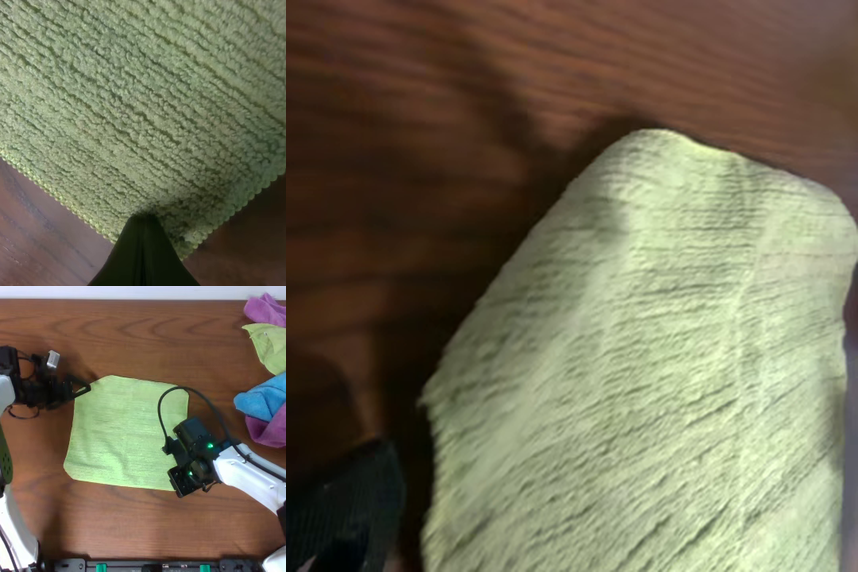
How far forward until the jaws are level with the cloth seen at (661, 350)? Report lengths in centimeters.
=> 7.7
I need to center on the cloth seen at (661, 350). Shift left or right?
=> right
